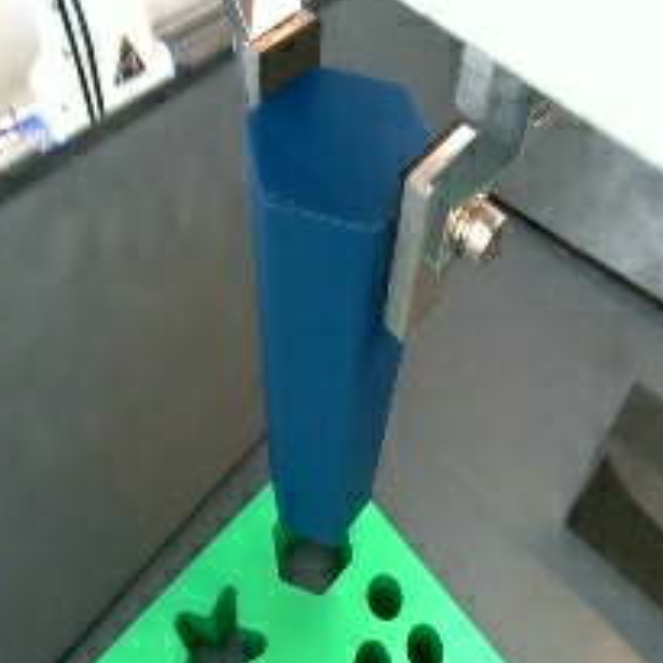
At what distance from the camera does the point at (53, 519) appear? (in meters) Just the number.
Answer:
0.322
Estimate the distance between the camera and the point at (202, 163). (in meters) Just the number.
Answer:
0.393
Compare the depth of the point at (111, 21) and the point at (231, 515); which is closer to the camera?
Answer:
point at (231, 515)
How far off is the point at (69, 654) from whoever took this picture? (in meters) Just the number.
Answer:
0.330
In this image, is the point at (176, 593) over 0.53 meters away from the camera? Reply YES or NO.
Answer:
NO
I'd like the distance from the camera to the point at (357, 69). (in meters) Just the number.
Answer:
0.484
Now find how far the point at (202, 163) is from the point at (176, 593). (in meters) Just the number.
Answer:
0.236
